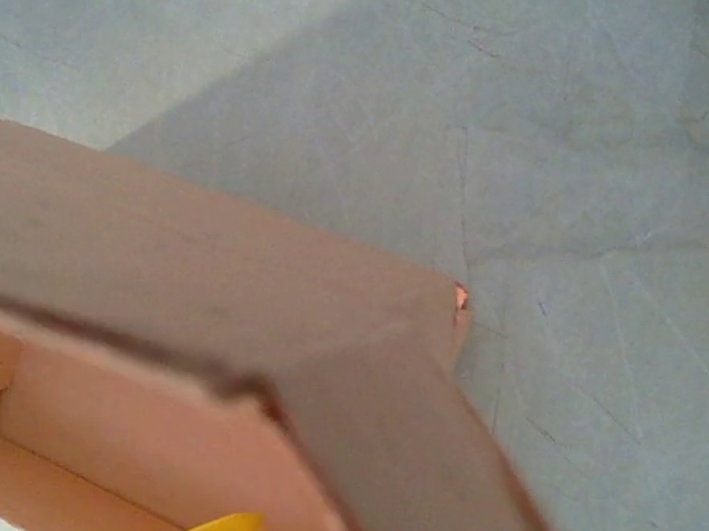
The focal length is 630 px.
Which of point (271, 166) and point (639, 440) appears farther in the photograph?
point (271, 166)

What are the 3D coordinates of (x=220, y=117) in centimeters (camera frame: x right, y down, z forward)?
(-4.6, -5.0, 21.5)

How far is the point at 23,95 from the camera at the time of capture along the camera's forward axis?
231 millimetres

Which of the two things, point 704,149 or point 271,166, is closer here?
point 704,149

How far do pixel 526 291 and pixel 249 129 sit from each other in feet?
0.342

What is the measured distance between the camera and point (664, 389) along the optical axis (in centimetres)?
18.1

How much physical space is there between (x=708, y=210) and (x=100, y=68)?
0.204m

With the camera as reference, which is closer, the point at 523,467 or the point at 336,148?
the point at 523,467

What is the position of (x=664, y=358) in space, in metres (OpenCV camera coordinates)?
(0.089, 0.027, 0.182)

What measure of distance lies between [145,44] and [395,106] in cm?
9.3

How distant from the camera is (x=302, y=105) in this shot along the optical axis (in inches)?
8.28

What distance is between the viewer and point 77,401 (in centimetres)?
21.3

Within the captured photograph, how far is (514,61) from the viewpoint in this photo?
199 millimetres

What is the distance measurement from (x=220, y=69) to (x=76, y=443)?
0.139 m

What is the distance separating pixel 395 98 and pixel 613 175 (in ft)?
0.229

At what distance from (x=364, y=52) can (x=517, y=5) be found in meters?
0.048

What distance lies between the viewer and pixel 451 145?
7.87 inches

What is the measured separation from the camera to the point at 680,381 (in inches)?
7.12

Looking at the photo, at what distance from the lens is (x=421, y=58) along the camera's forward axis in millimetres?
204

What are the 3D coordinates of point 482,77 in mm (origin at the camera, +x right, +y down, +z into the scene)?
(39, -57, 200)

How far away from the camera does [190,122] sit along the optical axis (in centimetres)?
21.7
